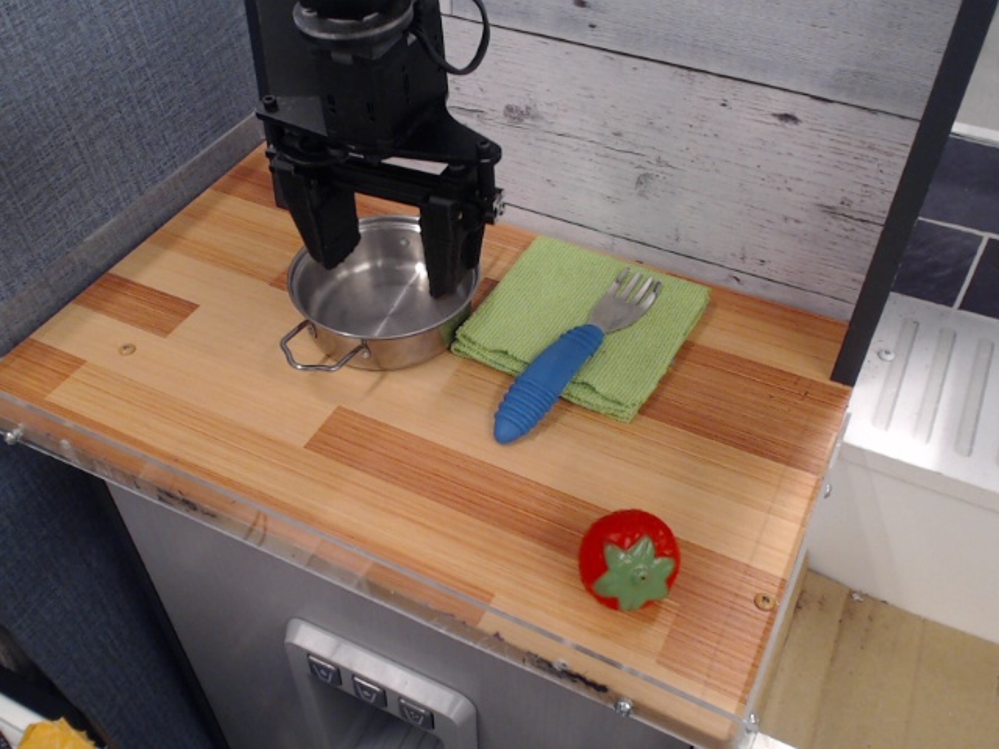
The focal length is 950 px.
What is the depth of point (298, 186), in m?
0.366
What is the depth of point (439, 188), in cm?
34.4
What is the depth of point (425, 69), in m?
0.344
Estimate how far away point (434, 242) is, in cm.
35.5
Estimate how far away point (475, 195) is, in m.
0.346
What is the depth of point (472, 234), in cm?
37.7
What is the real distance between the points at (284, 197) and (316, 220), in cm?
1.5
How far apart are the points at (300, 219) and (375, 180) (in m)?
0.039
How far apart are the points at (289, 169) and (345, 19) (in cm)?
7.2
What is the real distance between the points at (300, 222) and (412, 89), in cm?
7.6
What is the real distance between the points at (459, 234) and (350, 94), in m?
0.062
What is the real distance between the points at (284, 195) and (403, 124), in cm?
6.3
